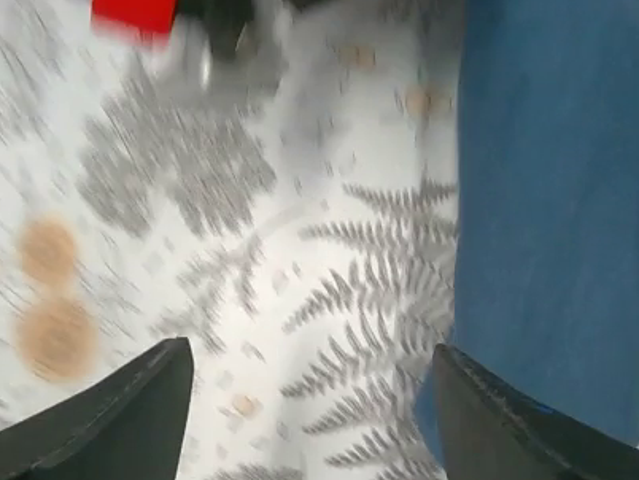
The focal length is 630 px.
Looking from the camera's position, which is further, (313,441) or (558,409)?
(313,441)

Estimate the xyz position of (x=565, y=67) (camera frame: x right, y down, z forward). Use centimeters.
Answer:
(8.2, -5.7, 21.1)

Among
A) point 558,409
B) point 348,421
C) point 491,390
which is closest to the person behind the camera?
point 491,390

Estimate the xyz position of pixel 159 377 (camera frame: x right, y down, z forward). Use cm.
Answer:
(-3.1, 2.7, 12.0)

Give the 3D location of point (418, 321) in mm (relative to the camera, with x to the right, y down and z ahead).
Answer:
(44, 37, 275)

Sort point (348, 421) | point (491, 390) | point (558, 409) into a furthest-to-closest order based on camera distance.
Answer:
1. point (348, 421)
2. point (558, 409)
3. point (491, 390)

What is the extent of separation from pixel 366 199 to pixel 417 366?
0.254ft

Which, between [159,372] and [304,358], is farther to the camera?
[304,358]

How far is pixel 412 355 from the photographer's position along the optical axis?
275mm

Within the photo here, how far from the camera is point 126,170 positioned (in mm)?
288

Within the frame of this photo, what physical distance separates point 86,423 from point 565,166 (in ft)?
0.574

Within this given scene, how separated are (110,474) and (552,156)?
174 mm

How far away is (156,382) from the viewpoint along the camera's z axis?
0.118 meters

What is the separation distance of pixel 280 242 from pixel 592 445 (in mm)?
207

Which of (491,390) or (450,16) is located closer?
(491,390)

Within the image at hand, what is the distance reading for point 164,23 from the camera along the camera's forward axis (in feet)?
0.499

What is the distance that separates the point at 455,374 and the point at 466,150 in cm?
12.2

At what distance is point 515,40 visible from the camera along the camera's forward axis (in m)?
0.215

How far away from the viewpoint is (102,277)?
288 millimetres

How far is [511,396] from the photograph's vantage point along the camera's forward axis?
106 millimetres

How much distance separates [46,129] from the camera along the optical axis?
0.958 ft

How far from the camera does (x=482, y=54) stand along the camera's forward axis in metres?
0.223

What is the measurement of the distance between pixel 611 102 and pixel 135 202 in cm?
20.0
